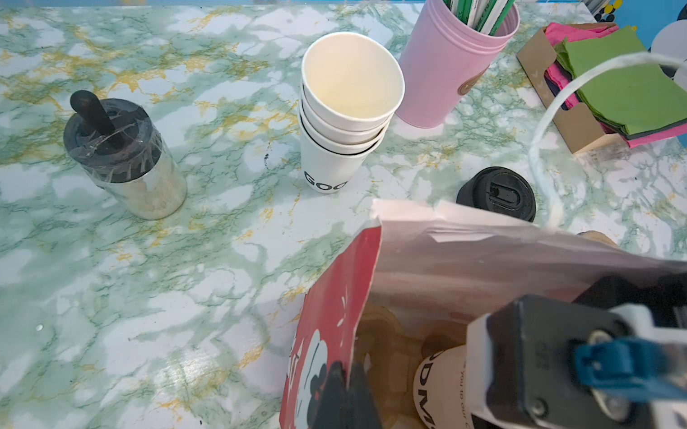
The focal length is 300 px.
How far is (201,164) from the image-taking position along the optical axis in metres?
0.363

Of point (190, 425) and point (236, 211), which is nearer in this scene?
point (190, 425)

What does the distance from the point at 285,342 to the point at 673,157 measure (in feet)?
2.472

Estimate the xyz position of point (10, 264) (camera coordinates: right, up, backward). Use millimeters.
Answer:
(-318, -44, -292)

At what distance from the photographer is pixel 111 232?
31.9cm

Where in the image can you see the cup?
(441,392)

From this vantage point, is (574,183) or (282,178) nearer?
(282,178)

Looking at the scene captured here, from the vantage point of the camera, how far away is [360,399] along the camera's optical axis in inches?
3.03

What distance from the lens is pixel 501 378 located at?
8.9cm

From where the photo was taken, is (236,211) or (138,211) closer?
(138,211)

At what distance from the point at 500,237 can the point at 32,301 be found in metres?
0.395

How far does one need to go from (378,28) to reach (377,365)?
0.479 metres

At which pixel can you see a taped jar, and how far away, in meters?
[126, 159], 0.240 meters

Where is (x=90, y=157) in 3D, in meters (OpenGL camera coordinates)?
(-0.194, 0.041, -0.231)

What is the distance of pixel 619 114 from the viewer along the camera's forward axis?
47.2cm

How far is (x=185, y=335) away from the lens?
0.304 meters

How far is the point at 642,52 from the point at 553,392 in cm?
74.2

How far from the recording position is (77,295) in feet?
0.969

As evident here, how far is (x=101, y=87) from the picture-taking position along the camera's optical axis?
366mm
